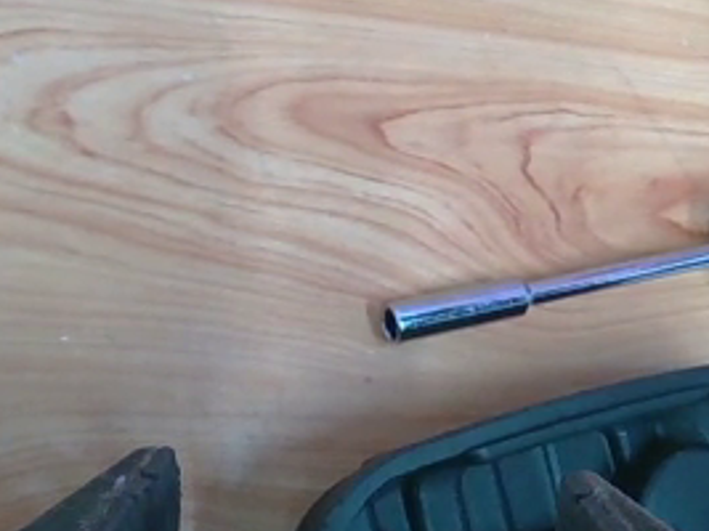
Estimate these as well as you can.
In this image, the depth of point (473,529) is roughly twenty-three centimetres.
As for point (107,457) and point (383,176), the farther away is point (383,176).
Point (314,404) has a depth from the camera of twenty-two centimetres.
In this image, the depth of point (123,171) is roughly twenty-two centimetres.
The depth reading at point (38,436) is twenty centimetres.
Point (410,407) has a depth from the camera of twenty-three centimetres.
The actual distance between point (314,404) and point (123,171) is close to six centimetres.
